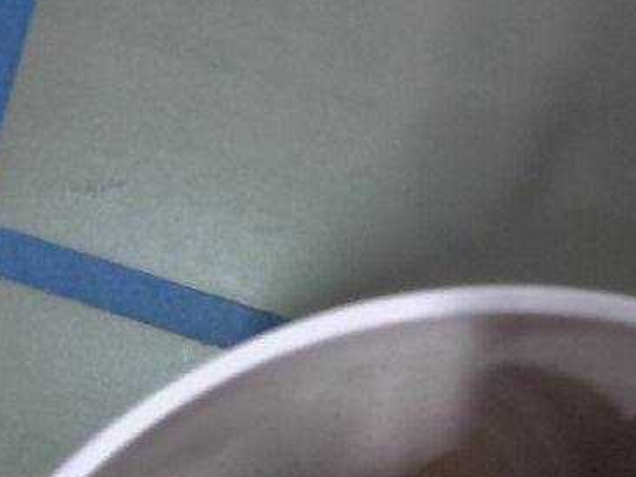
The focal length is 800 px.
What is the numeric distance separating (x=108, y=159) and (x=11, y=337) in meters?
0.042

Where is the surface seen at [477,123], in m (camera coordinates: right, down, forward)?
(0.033, -0.024, 0.163)

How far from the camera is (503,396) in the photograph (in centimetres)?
14.7

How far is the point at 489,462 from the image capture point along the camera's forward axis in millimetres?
154

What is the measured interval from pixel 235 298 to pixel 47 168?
1.80 inches

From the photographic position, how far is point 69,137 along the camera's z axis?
169 millimetres

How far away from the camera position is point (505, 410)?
14.9 cm

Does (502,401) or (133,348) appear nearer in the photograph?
(502,401)

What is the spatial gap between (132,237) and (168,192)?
0.012 metres

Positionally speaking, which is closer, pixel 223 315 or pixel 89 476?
pixel 89 476

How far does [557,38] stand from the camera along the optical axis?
16.1cm

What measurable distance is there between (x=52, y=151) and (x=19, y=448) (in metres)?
0.062

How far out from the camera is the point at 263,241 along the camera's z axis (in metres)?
0.166

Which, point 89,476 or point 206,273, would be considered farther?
point 206,273

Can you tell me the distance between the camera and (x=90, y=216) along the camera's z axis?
169 millimetres

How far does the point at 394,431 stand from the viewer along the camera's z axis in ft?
0.498

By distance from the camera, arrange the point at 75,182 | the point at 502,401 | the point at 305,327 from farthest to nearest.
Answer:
1. the point at 75,182
2. the point at 502,401
3. the point at 305,327

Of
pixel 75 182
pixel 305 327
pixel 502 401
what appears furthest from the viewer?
pixel 75 182

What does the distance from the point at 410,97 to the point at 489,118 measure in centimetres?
1.7

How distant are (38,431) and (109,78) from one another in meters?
0.074

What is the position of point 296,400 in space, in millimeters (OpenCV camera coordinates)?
(-4, 29, 145)

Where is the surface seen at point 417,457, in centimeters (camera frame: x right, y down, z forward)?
(1.9, 4.3, 15.4)

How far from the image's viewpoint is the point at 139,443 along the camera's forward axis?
4.87 inches
